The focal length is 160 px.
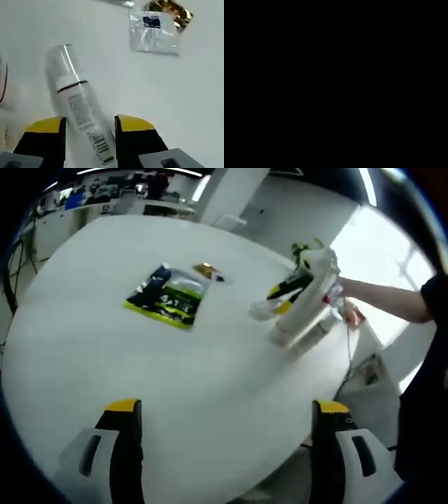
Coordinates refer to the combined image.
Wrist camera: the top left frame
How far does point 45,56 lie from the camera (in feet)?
0.516

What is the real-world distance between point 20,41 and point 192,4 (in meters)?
0.269

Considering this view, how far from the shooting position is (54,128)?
0.096m

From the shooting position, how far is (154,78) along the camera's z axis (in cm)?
16.3

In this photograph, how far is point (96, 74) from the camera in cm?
15.7

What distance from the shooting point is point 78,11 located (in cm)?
18.3

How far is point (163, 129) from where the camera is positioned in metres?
0.146

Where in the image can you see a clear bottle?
(78, 106)

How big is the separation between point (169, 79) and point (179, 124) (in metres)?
0.050

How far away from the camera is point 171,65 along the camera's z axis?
0.560ft

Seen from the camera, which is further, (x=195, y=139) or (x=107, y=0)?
(x=107, y=0)

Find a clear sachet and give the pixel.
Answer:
(155, 31)

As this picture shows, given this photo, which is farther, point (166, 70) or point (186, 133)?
point (166, 70)

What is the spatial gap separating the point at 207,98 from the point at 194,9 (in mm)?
147

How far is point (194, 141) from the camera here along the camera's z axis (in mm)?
144

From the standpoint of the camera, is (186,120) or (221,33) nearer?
(186,120)

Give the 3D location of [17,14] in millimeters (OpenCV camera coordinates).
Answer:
(-131, -92, 172)

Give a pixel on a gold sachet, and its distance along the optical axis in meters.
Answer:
(171,9), 0.202 meters

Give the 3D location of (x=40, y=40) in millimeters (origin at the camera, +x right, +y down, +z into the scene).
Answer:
(-83, -48, 162)

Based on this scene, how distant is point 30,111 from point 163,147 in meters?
0.121
